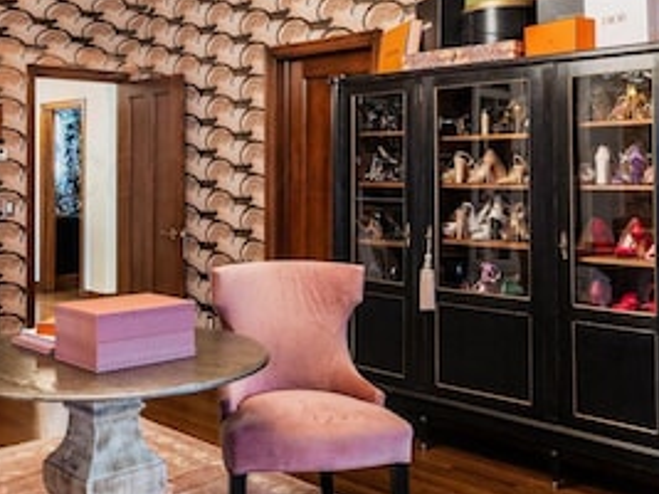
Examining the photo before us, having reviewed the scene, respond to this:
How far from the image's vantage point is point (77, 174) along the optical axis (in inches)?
329

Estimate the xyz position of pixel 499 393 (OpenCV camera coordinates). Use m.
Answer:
(0.71, 0.61, 3.74)

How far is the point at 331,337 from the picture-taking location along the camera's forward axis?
3.19 meters

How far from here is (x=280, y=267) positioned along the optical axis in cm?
323

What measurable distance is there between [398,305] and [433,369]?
0.34 meters

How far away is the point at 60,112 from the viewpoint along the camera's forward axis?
833cm

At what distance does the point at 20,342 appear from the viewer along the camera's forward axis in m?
2.46

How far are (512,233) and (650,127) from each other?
0.74m

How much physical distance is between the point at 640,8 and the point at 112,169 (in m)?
5.44

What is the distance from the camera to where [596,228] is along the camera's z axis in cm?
356

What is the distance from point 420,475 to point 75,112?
5977 mm

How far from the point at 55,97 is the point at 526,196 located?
5.99 meters

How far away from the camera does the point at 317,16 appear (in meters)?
4.91

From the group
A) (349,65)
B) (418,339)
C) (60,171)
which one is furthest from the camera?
(60,171)

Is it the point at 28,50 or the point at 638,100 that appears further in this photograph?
the point at 28,50

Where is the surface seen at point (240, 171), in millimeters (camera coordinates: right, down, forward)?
(-590, -497, 5389)

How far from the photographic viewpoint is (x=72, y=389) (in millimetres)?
2002

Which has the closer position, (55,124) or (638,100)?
(638,100)

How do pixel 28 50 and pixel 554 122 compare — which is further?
pixel 28 50

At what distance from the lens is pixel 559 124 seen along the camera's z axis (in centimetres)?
352

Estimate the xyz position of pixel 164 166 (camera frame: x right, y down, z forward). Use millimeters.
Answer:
(-1195, -579, 5848)

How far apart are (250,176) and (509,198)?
2005 mm

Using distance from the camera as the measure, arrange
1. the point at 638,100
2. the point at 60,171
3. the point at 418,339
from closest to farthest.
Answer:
the point at 638,100 → the point at 418,339 → the point at 60,171
